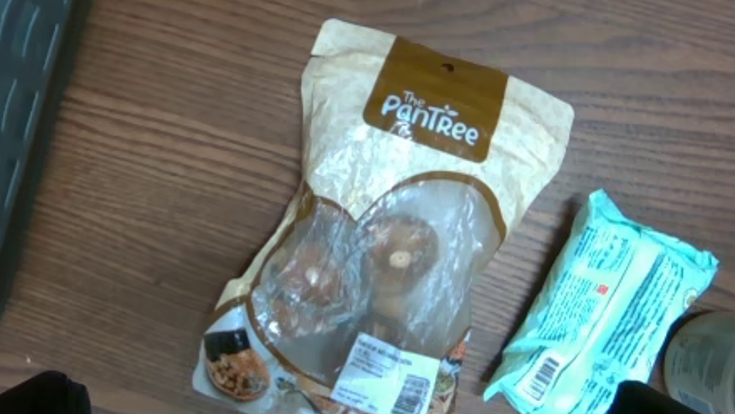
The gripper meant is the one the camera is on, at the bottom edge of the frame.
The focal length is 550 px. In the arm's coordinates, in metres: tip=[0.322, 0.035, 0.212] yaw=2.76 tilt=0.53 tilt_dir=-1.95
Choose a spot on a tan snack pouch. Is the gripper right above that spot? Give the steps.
Tan snack pouch: at (380, 228)
Where the gripper would land: (340, 305)
Error right in the image ≈ 0.021 m
Error up in the image ≈ 0.040 m
Image right, in the arm's axes = (cos(yaw), sin(yaw)) = (cos(2.76), sin(2.76)) = (-0.928, 0.372)
Image up, in the arm's axes = (-sin(yaw), cos(yaw)) = (-0.372, -0.928)
Move = error right × image right + error up × image up = 0.021 × (-0.928, 0.372) + 0.040 × (-0.372, -0.928) = (-0.034, -0.029) m
Goal = tip + move = (0.322, 0.035) + (-0.034, -0.029) = (0.288, 0.006) m
Length of the move = √((-0.034)² + (-0.029)²) = 0.045 m
Lined up (within 0.02 m)? 0.045 ≥ 0.02, so no
